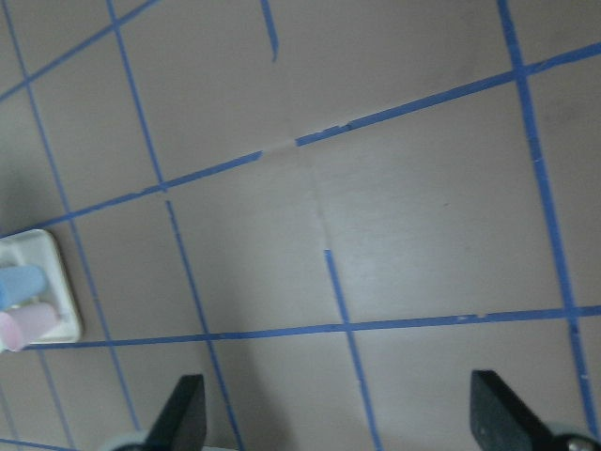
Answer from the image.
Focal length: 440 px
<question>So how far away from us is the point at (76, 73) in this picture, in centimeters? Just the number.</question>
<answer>69</answer>
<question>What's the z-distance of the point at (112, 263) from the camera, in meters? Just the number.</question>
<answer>0.75</answer>
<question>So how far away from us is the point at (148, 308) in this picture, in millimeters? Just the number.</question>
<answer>727</answer>
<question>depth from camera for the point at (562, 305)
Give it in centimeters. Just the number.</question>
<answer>44</answer>
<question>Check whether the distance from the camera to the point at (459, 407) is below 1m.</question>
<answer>Yep</answer>
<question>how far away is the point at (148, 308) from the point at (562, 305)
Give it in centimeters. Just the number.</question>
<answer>59</answer>
